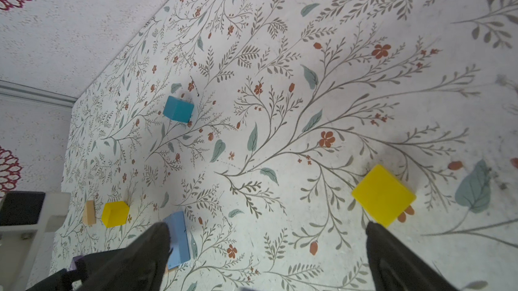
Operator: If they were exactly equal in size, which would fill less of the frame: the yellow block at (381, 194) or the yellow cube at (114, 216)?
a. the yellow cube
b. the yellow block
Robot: a.
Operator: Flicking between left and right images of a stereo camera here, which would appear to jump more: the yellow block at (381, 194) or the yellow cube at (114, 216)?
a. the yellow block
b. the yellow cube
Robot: a.
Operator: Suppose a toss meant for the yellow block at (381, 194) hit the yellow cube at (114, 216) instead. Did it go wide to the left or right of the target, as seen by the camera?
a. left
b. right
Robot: a.
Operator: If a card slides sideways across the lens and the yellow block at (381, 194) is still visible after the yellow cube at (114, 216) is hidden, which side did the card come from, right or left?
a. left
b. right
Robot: a.
